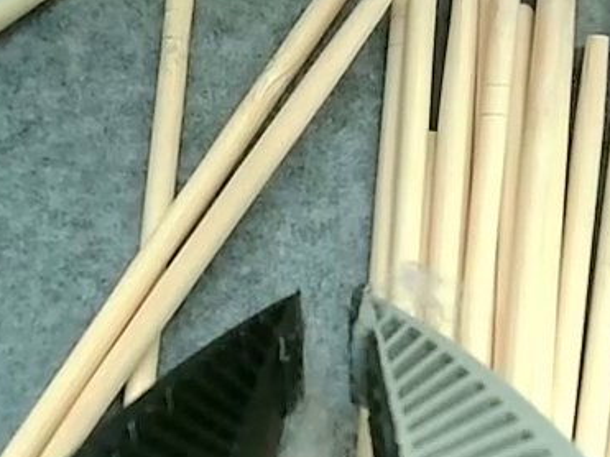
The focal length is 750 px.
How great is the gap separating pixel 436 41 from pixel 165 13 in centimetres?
5.3

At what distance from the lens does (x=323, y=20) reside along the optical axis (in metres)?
0.141

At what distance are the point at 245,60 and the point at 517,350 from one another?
75 millimetres

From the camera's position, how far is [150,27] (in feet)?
0.478

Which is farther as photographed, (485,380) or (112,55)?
(112,55)

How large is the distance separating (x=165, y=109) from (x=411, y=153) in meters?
0.048

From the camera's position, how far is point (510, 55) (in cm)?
13.5

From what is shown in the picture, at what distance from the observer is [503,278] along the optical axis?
137 millimetres

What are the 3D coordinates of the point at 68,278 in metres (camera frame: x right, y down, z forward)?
(-0.045, 0.009, 0.145)

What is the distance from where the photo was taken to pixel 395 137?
0.139 meters

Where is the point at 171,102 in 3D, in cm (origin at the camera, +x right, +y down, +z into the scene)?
(-2.5, -2.4, 14.3)

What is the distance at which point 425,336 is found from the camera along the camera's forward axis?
0.117 metres

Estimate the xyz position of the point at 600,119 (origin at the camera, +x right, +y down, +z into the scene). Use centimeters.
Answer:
(5.6, -2.1, 13.9)

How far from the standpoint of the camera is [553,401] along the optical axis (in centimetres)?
13.8

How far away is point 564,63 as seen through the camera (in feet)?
0.450

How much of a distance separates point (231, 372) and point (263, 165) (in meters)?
0.042

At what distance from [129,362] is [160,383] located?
0.100 ft

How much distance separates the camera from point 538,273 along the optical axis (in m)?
0.136

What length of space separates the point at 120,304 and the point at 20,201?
2.9 centimetres

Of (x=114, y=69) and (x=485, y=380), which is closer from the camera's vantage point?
(x=485, y=380)
